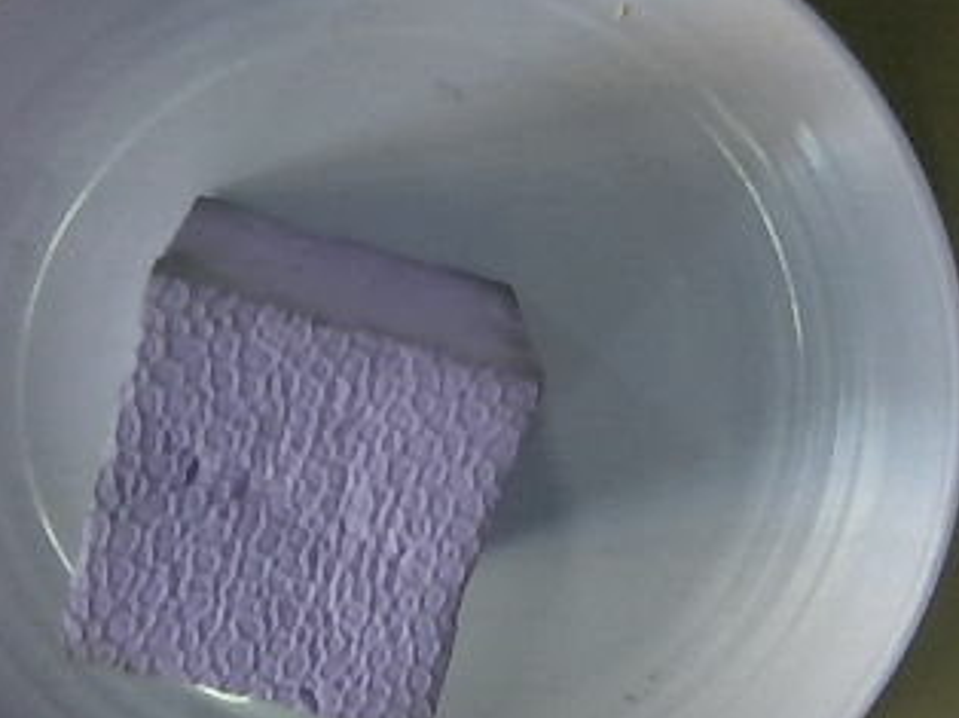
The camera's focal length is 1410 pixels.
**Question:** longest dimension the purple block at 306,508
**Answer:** 76 millimeters

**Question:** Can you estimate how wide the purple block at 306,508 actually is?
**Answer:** 54 millimeters

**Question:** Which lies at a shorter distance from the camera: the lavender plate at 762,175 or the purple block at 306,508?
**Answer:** the purple block

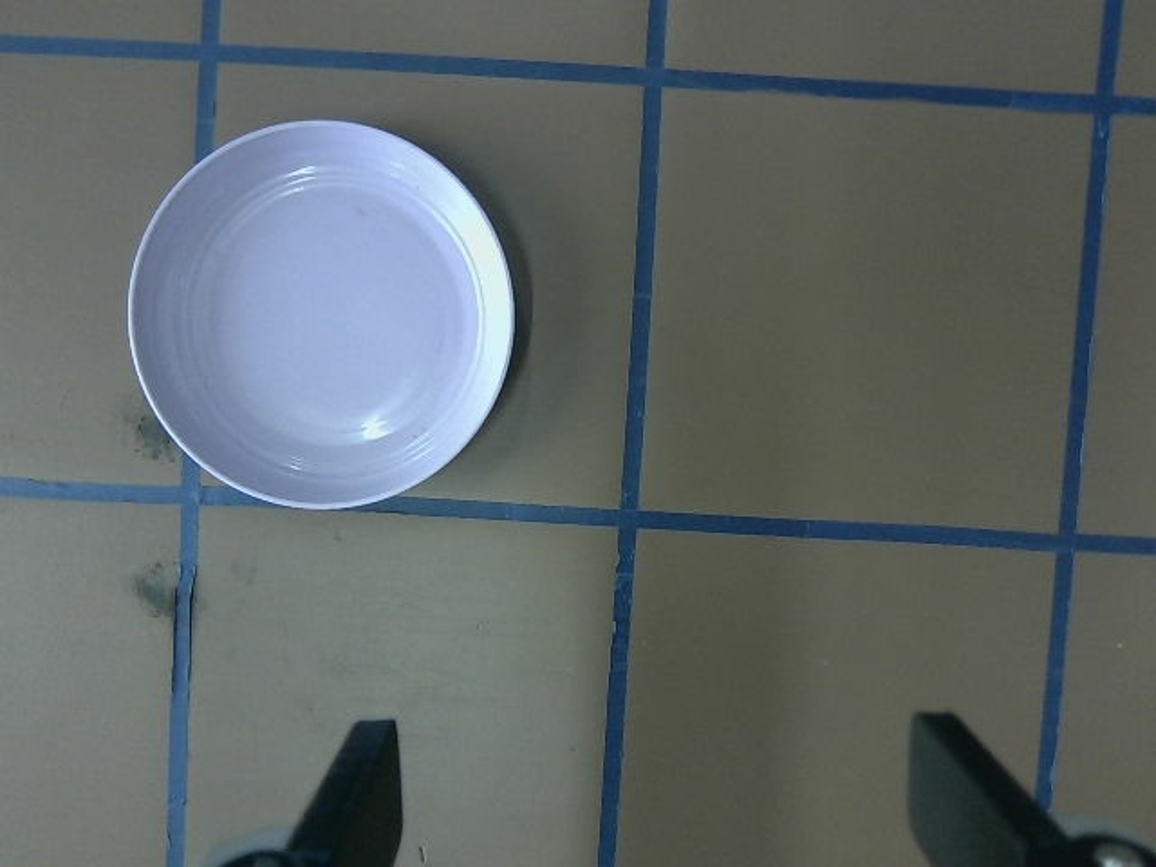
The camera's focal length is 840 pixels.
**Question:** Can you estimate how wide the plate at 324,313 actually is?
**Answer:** 197 millimeters

